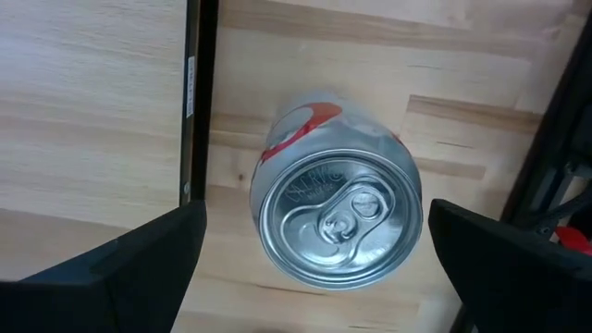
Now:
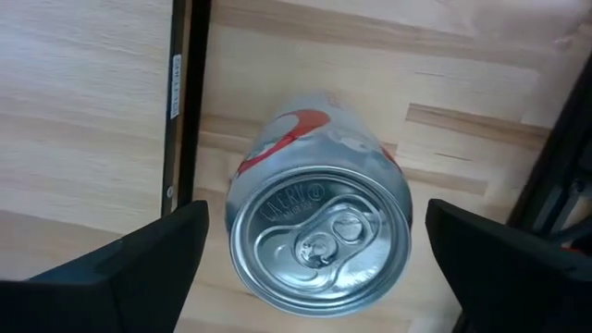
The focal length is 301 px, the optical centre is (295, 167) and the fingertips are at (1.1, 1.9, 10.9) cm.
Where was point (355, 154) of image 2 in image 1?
[369, 138]
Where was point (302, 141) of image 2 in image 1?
[320, 128]
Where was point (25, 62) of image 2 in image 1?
[44, 69]
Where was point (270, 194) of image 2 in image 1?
[294, 177]
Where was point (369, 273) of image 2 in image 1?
[385, 246]
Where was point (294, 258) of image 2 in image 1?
[317, 235]
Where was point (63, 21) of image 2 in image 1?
[81, 29]
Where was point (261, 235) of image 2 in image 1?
[287, 215]
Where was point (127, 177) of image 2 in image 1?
[144, 175]
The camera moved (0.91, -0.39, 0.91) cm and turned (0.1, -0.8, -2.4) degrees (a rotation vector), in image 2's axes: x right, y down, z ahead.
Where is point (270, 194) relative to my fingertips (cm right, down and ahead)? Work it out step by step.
Match in image 1: (294, 177)
Lens distortion: small
With the camera's turn undone = (294, 177) rotated by (-0.1, 0.8, 2.4) degrees = (298, 178)
Parallax in x = 298 − 270 = 28 px
Pixels from centre = 298 − 295 = 3 px
Depth = (focal length × move right − pixels from centre × move ahead) / parallax = (301 × 0.91 − 3 × 0.91) / 28 = (273.91 − 2.73) / 28 = 271.18 / 28 = 9.7 cm
Right of the camera = (x − centre x) × depth / focal length = (270 − 295) × 9.7 / 301 = -0.8 cm
Down from the camera = (y − centre y) × depth / focal length = (194 − 167) × 9.7 / 301 = 0.9 cm
Offset = (right, down, depth) − fingertips = (-0.8, 0.9, 9.7) − (1.1, 1.9, 10.9) = (-1.9, -1.0, -1.2) cm
Is that point where the fingertips would close? maybe
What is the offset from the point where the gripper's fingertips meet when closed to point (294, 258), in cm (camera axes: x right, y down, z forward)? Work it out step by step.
Match in image 1: (317, 235)
Lens distortion: small
With the camera's turn undone = (317, 235) rotated by (-0.1, 0.8, 2.4) degrees = (318, 237)
Parallax in x = 318 − 294 = 24 px
Pixels from centre = 318 − 295 = 23 px
Depth = (focal length × move right − pixels from centre × move ahead) / parallax = (301 × 0.91 − 23 × 0.91) / 24 = (273.91 − 20.93) / 24 = 252.98 / 24 = 10.5 cm
Right of the camera = (x − centre x) × depth / focal length = (294 − 295) × 10.5 / 301 = 0.0 cm
Down from the camera = (y − centre y) × depth / focal length = (258 − 167) × 10.5 / 301 = 3.2 cm
Offset = (right, down, depth) − fingertips = (0.0, 3.2, 10.5) − (1.1, 1.9, 10.9) = (-1.1, 1.3, -0.4) cm
Is that point where the fingertips would close? maybe
